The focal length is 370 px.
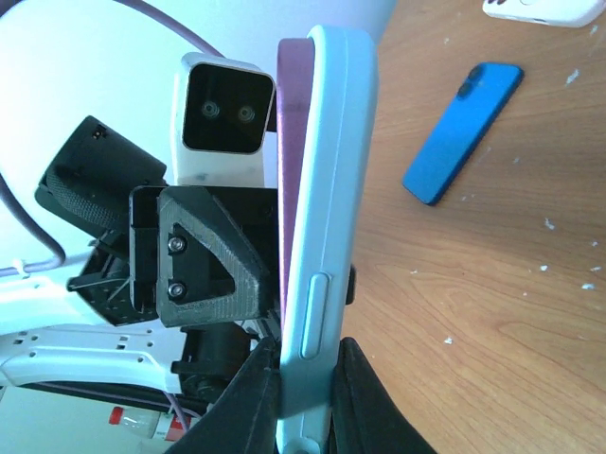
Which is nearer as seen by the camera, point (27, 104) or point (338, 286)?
point (338, 286)

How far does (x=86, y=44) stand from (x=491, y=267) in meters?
0.677

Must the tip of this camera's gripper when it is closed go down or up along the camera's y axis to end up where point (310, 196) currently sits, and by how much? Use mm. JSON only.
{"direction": "up", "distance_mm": 38}

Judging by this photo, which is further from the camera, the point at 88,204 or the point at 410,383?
the point at 410,383

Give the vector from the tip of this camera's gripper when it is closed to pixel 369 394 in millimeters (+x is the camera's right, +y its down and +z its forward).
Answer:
(10, -3, -31)

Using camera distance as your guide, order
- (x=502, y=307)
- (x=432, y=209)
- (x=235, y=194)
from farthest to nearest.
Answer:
(x=432, y=209) > (x=502, y=307) > (x=235, y=194)

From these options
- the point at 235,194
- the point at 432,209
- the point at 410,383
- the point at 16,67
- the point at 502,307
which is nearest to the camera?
the point at 235,194

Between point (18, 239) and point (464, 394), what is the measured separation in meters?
0.721

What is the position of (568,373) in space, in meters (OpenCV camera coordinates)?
(0.153, 0.085, 0.210)

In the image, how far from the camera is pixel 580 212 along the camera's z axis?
237 millimetres

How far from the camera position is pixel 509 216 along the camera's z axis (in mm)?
285

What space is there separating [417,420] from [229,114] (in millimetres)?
268

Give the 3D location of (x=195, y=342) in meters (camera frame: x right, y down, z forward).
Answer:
(-0.119, 0.131, 0.410)

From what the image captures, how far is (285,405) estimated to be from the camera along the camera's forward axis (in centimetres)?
6.1

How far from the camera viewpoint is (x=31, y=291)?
1.005 feet

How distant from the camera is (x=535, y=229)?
0.858 ft

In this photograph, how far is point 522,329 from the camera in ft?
0.799

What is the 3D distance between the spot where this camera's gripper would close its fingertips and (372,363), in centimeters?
29.6

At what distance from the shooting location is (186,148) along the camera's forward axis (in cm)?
18.3

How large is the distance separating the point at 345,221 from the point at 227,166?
139mm

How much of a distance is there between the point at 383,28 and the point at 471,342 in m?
0.681

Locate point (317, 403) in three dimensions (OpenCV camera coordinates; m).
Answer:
(0.003, 0.036, 0.074)

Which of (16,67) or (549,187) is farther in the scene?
(16,67)

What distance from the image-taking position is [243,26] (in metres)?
0.672

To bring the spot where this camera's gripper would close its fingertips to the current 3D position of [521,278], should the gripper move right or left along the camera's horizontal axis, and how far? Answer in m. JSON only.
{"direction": "right", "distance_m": 0.152}

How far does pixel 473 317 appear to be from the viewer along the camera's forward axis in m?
0.281

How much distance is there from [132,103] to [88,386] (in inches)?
20.66
